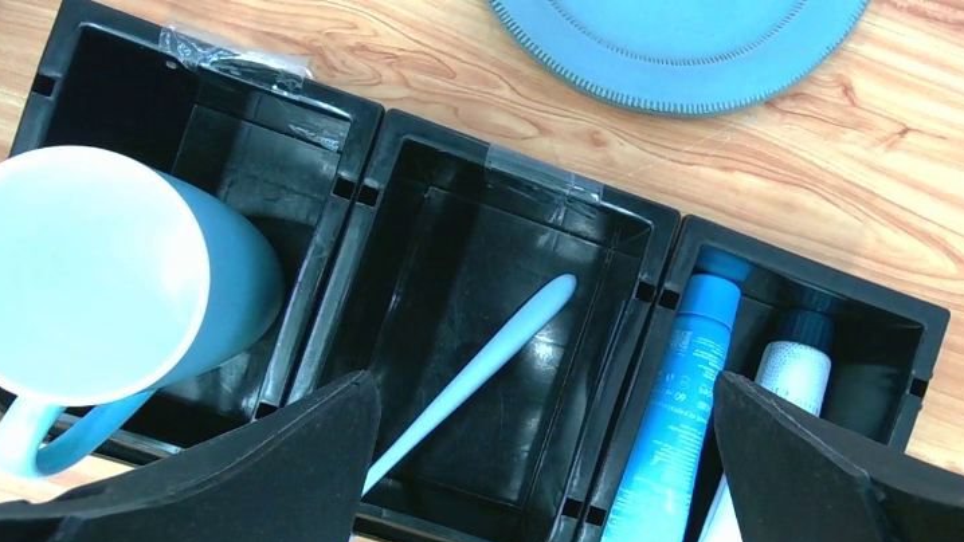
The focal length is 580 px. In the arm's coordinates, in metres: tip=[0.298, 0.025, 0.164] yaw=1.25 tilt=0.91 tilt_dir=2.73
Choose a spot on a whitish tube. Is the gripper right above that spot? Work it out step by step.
Whitish tube: pixel (790, 376)
Going straight down, the gripper lands at: (510, 363)
Error right in the image ≈ 0.133 m
Error up in the image ≈ -0.008 m
Image right, in the arm's axes = (cos(yaw), sin(yaw)) = (cos(1.25), sin(1.25)) = (0.315, 0.949)
Image up, in the arm's axes = (-sin(yaw), cos(yaw)) = (-0.949, 0.315)
Move = error right · image right + error up · image up = 0.133 · (0.315, 0.949) + (-0.008) · (-0.949, 0.315) = (0.049, 0.124) m
Goal = tip + move = (0.298, 0.025) + (0.049, 0.124) = (0.347, 0.149) m
Length of the move = √(0.049² + 0.124²) = 0.133 m
Lined up (within 0.02 m)? 0.133 ≥ 0.02, so no
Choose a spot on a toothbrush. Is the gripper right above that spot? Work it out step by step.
Toothbrush: pixel (481, 361)
Going straight down, the gripper lands at: (510, 363)
Error right in the image ≈ -0.014 m
Error up in the image ≈ 0.001 m
Image right, in the arm's axes = (cos(yaw), sin(yaw)) = (cos(1.25), sin(1.25)) = (0.315, 0.949)
Image up, in the arm's axes = (-sin(yaw), cos(yaw)) = (-0.949, 0.315)
Move = error right · image right + error up · image up = -0.014 · (0.315, 0.949) + 0.001 · (-0.949, 0.315) = (-0.005, -0.013) m
Goal = tip + move = (0.298, 0.025) + (-0.005, -0.013) = (0.293, 0.012) m
Length of the move = √((-0.005)² + (-0.013)²) = 0.014 m
Lined up (within 0.02 m)? 0.014 < 0.02, so yes
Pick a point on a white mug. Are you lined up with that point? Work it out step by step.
White mug: pixel (105, 268)
Going straight down, the gripper lands at: (510, 363)
Error right in the image ≈ -0.135 m
Error up in the image ≈ 0.036 m
Image right, in the arm's axes = (cos(yaw), sin(yaw)) = (cos(1.25), sin(1.25)) = (0.315, 0.949)
Image up, in the arm's axes = (-sin(yaw), cos(yaw)) = (-0.949, 0.315)
Move = error right · image right + error up · image up = -0.135 · (0.315, 0.949) + 0.036 · (-0.949, 0.315) = (-0.077, -0.117) m
Goal = tip + move = (0.298, 0.025) + (-0.077, -0.117) = (0.221, -0.092) m
Length of the move = √((-0.077)² + (-0.117)²) = 0.140 m
Lined up (within 0.02 m)? 0.140 ≥ 0.02, so no
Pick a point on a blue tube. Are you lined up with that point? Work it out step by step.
Blue tube: pixel (676, 429)
Going straight down, the gripper lands at: (510, 363)
Error right in the image ≈ 0.075 m
Error up in the image ≈ -0.031 m
Image right, in the arm's axes = (cos(yaw), sin(yaw)) = (cos(1.25), sin(1.25)) = (0.315, 0.949)
Image up, in the arm's axes = (-sin(yaw), cos(yaw)) = (-0.949, 0.315)
Move = error right · image right + error up · image up = 0.075 · (0.315, 0.949) + (-0.031) · (-0.949, 0.315) = (0.053, 0.061) m
Goal = tip + move = (0.298, 0.025) + (0.053, 0.061) = (0.351, 0.086) m
Length of the move = √(0.053² + 0.061²) = 0.081 m
Lined up (within 0.02 m)? 0.081 ≥ 0.02, so no
